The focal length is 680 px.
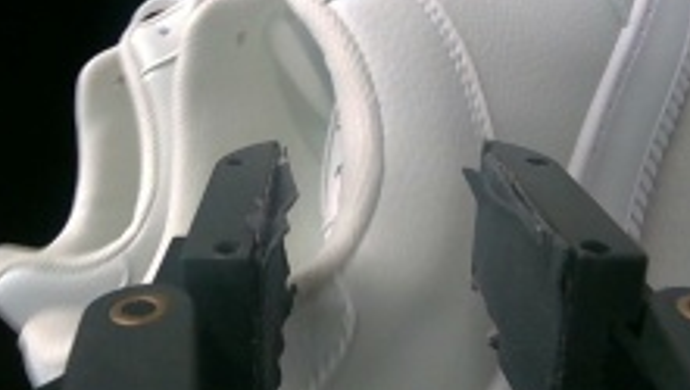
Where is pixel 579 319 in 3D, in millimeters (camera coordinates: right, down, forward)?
(25, 14, 76)

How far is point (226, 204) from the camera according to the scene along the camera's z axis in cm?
8.8

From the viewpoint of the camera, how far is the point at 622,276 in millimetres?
75

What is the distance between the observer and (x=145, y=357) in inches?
2.52

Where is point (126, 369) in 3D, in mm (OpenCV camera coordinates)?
(-20, 16, 63)

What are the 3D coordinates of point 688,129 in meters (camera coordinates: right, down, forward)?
(0.095, -0.018, 0.190)

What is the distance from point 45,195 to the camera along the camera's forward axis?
1.280 metres

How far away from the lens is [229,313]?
0.077 meters

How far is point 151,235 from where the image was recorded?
202 mm

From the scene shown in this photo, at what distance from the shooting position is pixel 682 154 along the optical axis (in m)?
0.188

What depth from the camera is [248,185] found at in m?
0.093

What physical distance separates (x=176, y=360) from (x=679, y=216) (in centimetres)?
15.4

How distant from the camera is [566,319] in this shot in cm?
7.6
